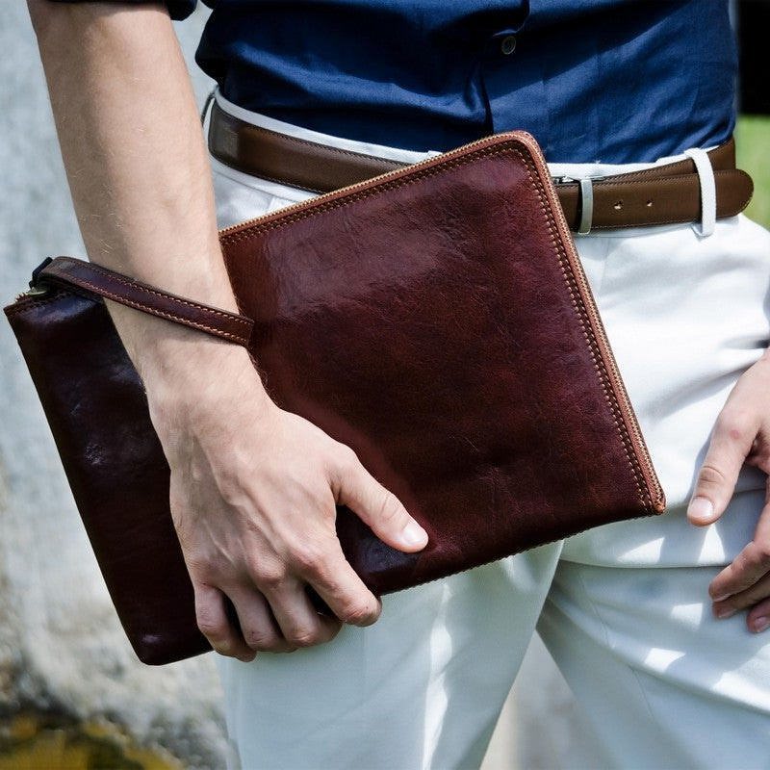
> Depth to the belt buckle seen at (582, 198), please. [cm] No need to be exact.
Approx. 107 cm.
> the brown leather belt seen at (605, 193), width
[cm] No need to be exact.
Approx. 3 cm.
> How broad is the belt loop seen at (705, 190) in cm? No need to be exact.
Approx. 1 cm.
